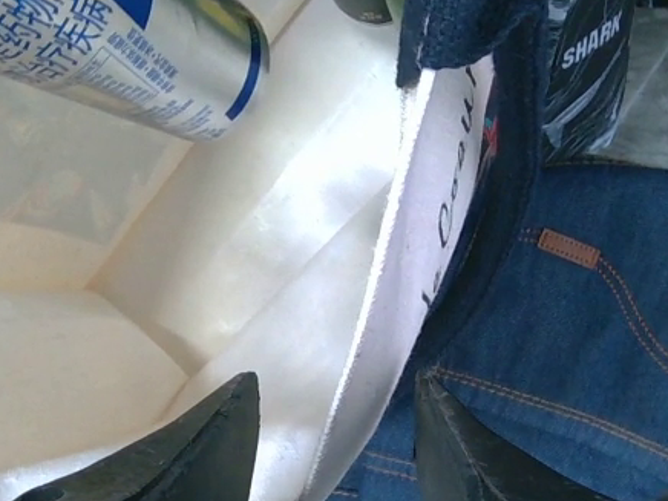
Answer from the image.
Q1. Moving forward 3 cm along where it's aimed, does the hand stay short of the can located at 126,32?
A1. yes

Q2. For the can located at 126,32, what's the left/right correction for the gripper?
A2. 53 mm left

